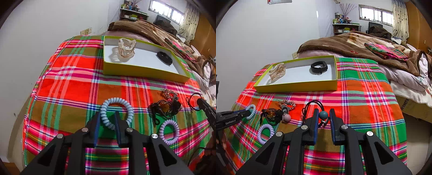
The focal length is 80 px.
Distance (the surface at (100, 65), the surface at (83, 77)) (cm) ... 5.1
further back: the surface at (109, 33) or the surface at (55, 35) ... surface at (55, 35)
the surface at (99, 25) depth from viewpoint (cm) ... 109.0
